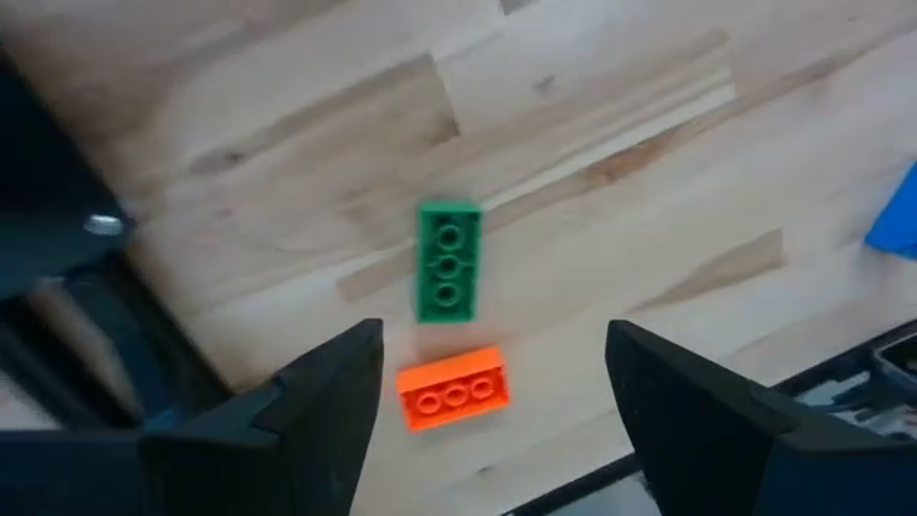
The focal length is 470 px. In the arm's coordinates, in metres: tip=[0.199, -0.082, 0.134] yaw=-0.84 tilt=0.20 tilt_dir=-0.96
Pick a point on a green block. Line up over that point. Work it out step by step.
Green block: pixel (447, 217)
Spot straight below the gripper: (428, 203)
Offset right in the image ≈ 0.010 m
Offset up in the image ≈ -0.007 m
Image right, in the arm's axes = (cos(yaw), sin(yaw)) = (cos(-0.84), sin(-0.84)) = (0.667, -0.745)
Image up, in the arm's axes = (-sin(yaw), cos(yaw)) = (0.745, 0.667)
Move = offset right × image right + offset up × image up = 0.010 × (0.667, -0.745) + (-0.007) × (0.745, 0.667) = (0.001, -0.012) m
Target = tip + move = (0.199, -0.082) + (0.001, -0.012) = (0.200, -0.094) m
Distance to move = √(0.001² + (-0.012)²) = 0.012 m
Already lined up (within 0.02 m)? 0.012 < 0.02, so yes
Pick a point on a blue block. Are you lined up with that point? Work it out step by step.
Blue block: pixel (893, 234)
Spot straight below the gripper: (428, 203)
Offset right in the image ≈ 0.304 m
Offset up in the image ≈ -0.036 m
Image right, in the arm's axes = (cos(yaw), sin(yaw)) = (cos(-0.84), sin(-0.84)) = (0.667, -0.745)
Image up, in the arm's axes = (-sin(yaw), cos(yaw)) = (0.745, 0.667)
Move = offset right × image right + offset up × image up = 0.304 × (0.667, -0.745) + (-0.036) × (0.745, 0.667) = (0.176, -0.250) m
Target = tip + move = (0.199, -0.082) + (0.176, -0.250) = (0.375, -0.332) m
Distance to move = √(0.176² + (-0.250)²) = 0.306 m
Lined up (within 0.02 m)? 0.306 ≥ 0.02, so no
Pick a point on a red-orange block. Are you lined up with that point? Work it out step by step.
Red-orange block: pixel (453, 389)
Spot straight below the gripper: (428, 203)
Offset right in the image ≈ 0.011 m
Offset up in the image ≈ -0.118 m
Image right, in the arm's axes = (cos(yaw), sin(yaw)) = (cos(-0.84), sin(-0.84)) = (0.667, -0.745)
Image up, in the arm's axes = (-sin(yaw), cos(yaw)) = (0.745, 0.667)
Move = offset right × image right + offset up × image up = 0.011 × (0.667, -0.745) + (-0.118) × (0.745, 0.667) = (-0.081, -0.087) m
Target = tip + move = (0.199, -0.082) + (-0.081, -0.087) = (0.118, -0.169) m
Distance to move = √((-0.081)² + (-0.087)²) = 0.119 m
Lined up (within 0.02 m)? 0.119 ≥ 0.02, so no
